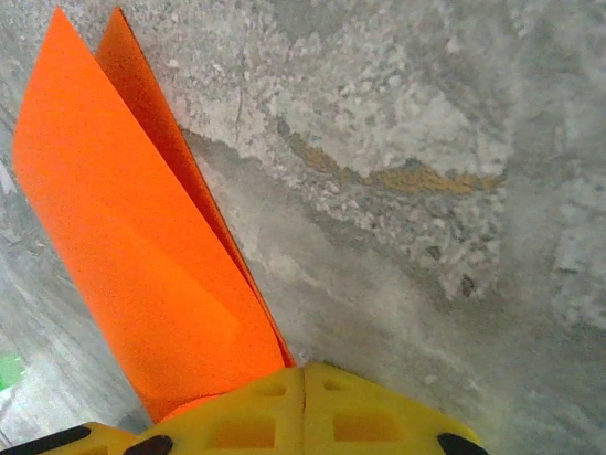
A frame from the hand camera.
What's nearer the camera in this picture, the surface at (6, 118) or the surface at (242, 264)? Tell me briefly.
Looks like the surface at (242, 264).
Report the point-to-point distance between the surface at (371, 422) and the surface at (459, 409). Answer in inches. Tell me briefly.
Looks like 0.6 inches.
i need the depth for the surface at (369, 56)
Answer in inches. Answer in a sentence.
It's about 2.5 inches away.
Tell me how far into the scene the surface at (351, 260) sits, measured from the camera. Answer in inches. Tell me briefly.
Looks like 3.0 inches.
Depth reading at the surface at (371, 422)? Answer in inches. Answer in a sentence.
I'd estimate 2.8 inches.
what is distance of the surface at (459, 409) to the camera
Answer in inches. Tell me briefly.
Estimated at 2.8 inches.
